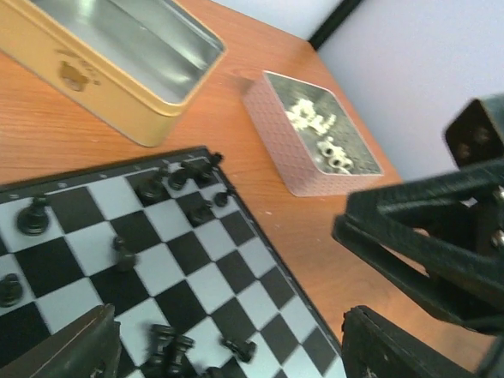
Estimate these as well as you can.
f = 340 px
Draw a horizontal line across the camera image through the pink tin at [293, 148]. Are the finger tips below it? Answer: Yes.
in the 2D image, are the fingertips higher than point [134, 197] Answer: No.
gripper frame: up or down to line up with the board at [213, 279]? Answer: down
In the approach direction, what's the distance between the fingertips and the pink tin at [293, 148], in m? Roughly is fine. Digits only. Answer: 0.33
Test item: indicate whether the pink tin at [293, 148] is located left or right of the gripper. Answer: right
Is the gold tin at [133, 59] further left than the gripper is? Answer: Yes.
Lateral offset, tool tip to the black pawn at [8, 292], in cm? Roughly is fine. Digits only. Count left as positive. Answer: 12
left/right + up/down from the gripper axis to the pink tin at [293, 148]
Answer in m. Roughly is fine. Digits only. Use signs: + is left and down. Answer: -0.08, 0.04
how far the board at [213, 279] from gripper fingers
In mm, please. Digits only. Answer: 171
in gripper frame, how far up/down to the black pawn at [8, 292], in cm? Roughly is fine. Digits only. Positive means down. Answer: 4
